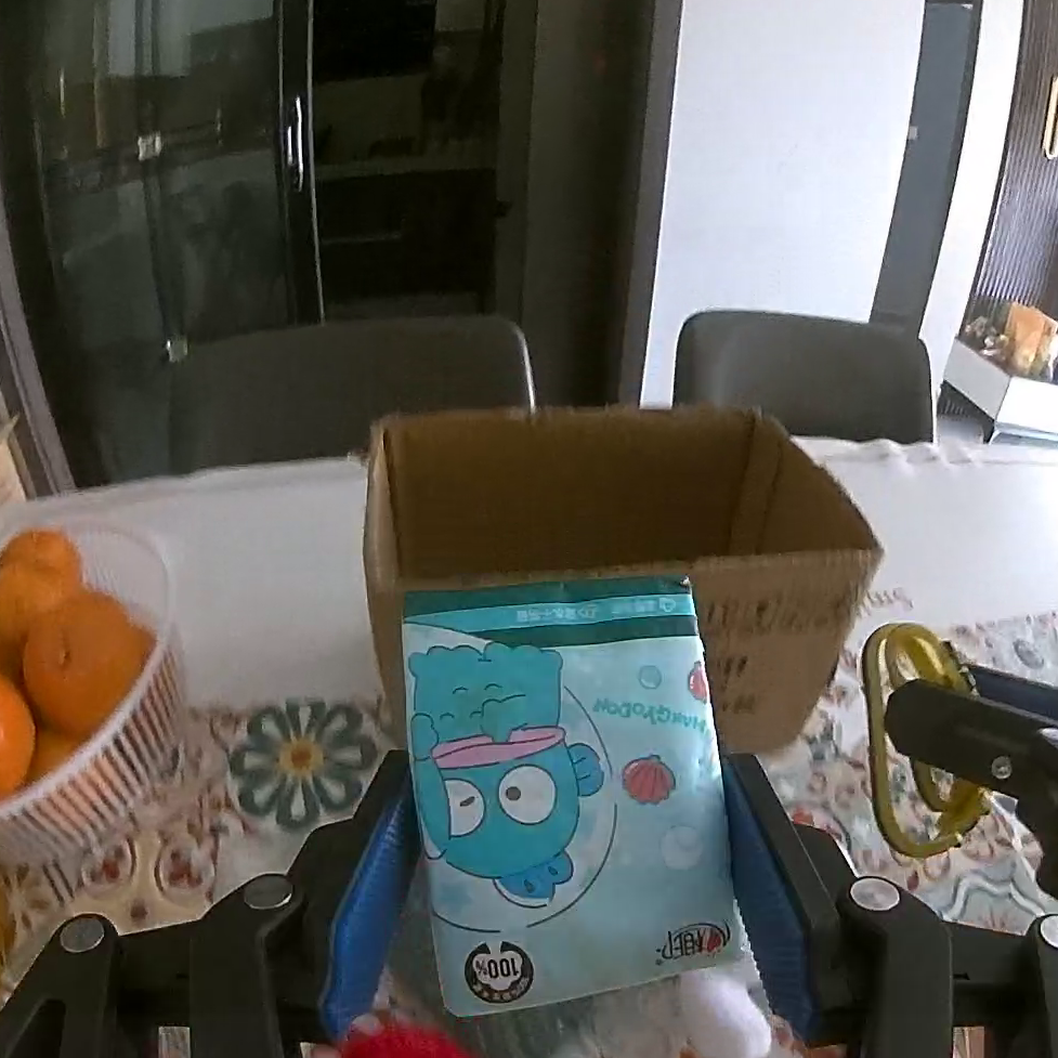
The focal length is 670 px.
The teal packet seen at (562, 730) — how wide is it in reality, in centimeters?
5.0
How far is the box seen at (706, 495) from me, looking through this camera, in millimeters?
424
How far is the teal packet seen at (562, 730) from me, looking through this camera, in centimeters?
10.5
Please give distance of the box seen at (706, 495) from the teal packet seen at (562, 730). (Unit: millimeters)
343
